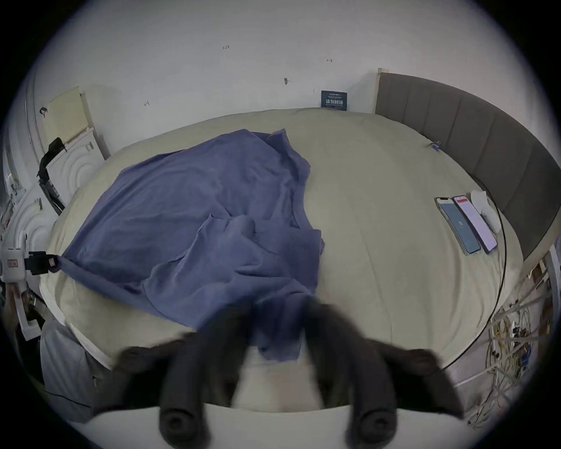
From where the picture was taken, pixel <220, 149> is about 35.8 cm away.
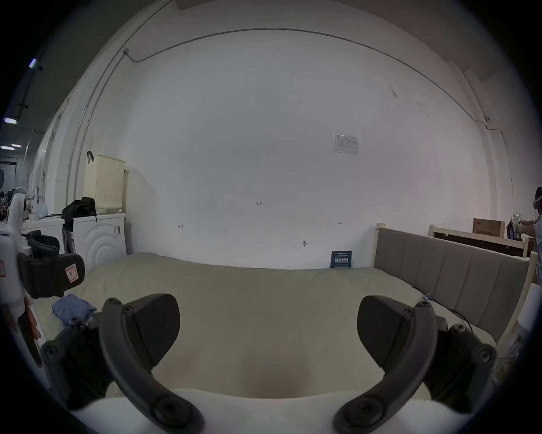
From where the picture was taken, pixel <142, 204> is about 113.7 cm away.
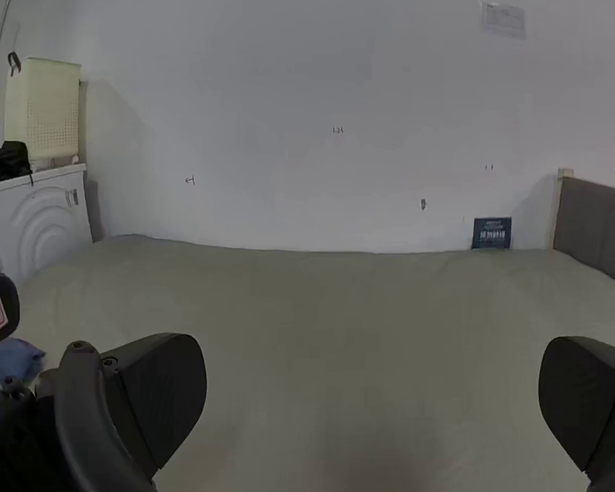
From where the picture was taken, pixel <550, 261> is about 82.6 cm away.
